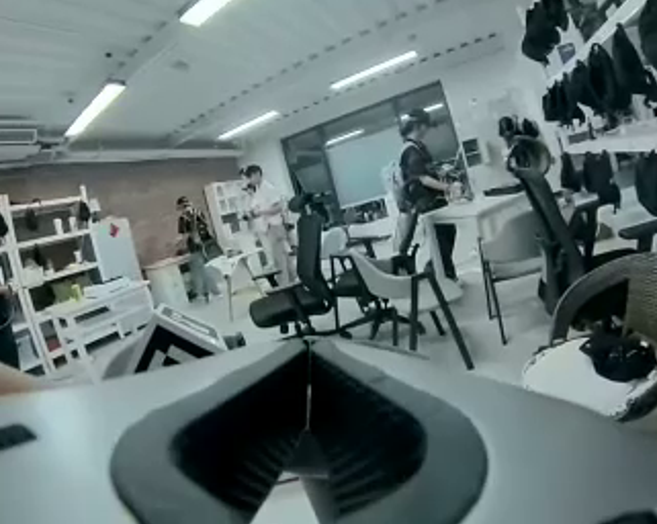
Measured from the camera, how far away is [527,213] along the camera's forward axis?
1.414 m

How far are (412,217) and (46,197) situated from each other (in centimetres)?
435.9

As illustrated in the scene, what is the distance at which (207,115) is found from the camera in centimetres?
417.1

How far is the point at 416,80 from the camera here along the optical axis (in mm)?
3936

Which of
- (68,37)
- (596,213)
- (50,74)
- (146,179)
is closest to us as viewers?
(596,213)

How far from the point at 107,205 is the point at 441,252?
4361mm

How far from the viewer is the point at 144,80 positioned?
2690 mm

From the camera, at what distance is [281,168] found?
4.575 meters

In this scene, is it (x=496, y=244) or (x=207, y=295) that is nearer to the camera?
(x=496, y=244)

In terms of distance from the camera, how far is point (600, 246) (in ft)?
6.499

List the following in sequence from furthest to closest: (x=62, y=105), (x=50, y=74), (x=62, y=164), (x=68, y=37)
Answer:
(x=62, y=164) → (x=62, y=105) → (x=50, y=74) → (x=68, y=37)

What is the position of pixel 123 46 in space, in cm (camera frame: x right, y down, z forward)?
(-185.2, -184.3, 197.5)

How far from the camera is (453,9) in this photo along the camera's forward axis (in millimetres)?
2556

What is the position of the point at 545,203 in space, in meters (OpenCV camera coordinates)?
(0.848, -0.192, 1.056)

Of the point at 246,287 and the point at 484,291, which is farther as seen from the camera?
the point at 246,287

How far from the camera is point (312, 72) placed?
11.350 ft

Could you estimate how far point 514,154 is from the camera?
118.7cm

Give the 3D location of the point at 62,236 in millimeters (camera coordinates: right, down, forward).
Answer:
(-3166, -155, 2987)

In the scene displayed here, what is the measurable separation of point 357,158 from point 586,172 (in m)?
3.442

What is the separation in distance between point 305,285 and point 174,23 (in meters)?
2.386

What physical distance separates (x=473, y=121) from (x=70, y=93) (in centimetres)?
527.6

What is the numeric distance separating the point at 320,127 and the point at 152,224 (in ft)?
9.924
